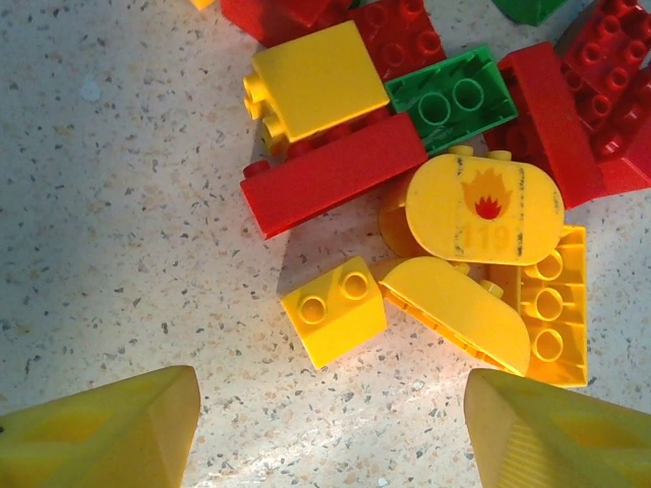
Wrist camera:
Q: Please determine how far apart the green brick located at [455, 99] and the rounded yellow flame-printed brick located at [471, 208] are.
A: approx. 4.5 cm
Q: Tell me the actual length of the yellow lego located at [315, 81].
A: approx. 4.8 cm
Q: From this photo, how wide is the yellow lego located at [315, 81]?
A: approx. 3.1 cm
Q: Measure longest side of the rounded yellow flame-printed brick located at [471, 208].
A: approx. 6.6 cm
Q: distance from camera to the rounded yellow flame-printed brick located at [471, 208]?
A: approx. 14.0 cm
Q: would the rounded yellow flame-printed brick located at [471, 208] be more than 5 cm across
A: no
